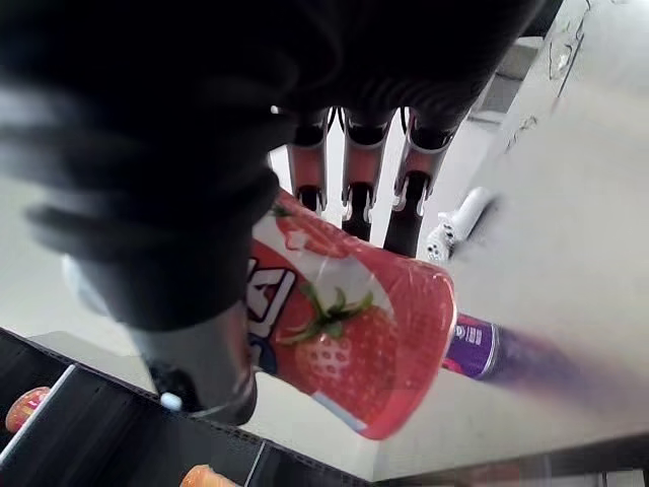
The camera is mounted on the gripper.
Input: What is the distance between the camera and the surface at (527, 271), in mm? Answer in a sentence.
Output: From the lens, the surface at (527, 271) is about 318 millimeters away.
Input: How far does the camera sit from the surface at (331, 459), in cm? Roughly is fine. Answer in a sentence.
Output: The distance from the camera to the surface at (331, 459) is 75 centimeters.
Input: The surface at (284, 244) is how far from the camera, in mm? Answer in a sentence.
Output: From the viewpoint of this photo, the surface at (284, 244) is 93 millimeters away.
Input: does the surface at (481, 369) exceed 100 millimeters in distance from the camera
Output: Yes.
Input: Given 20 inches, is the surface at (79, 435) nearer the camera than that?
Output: No.
